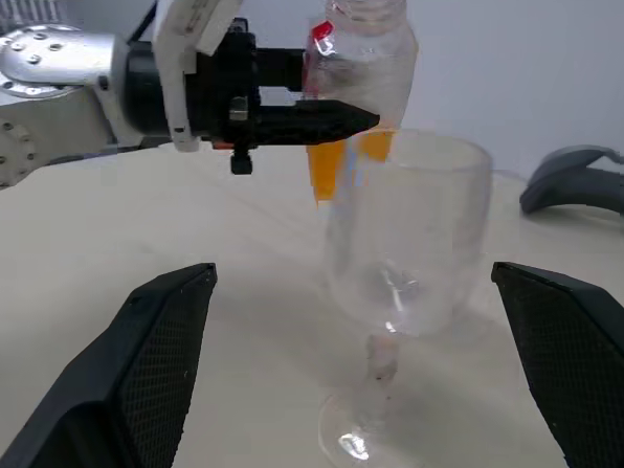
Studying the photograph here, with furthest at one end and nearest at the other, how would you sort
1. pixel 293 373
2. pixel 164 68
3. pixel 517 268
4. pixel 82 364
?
pixel 293 373 > pixel 164 68 > pixel 517 268 > pixel 82 364

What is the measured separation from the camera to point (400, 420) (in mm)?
256

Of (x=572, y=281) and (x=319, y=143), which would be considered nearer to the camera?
(x=572, y=281)

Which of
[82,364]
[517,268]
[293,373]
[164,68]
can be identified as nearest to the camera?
[82,364]

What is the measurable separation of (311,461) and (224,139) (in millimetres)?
187

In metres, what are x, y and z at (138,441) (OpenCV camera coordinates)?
(-0.026, 0.031, 0.062)

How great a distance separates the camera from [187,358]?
0.08 m

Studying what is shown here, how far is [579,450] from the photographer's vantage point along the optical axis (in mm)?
69

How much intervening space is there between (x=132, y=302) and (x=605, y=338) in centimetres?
8.0

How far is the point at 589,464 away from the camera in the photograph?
0.219 feet

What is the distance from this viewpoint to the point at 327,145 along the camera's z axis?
24.2 cm

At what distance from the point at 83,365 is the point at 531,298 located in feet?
0.28

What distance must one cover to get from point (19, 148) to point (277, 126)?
0.459 feet

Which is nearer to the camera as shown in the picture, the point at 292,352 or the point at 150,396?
the point at 150,396

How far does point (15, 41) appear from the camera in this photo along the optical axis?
8.74 inches

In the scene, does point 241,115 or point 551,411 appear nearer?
point 551,411

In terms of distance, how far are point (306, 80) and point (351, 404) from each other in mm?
200

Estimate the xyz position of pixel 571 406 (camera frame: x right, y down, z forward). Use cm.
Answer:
(4.6, 3.0, 7.1)

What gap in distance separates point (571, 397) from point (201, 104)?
20.3 cm

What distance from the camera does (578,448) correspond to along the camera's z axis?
69mm

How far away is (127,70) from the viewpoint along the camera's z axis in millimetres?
225

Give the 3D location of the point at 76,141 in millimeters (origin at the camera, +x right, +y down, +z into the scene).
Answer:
(-133, -52, 232)

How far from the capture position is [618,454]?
0.06 m
